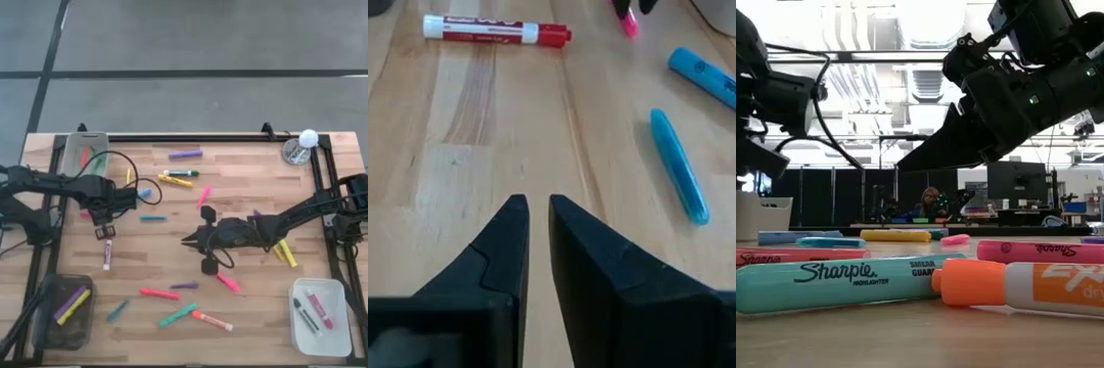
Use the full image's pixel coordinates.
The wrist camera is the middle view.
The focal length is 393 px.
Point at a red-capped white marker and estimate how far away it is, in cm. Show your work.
Pixel: (498, 29)
Opposite edges: (422, 26), (571, 36)
Apparent size = √((571 − 422)² + (36 − 26)²) = 149 px
Actual size ≈ 12.1 cm
Depth = focal length × actual size ÷ apparent size = 393 × 12.1 ÷ 149 = 31.9 cm
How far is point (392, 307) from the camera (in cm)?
3.5
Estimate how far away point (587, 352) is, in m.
0.075
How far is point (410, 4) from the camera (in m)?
0.366
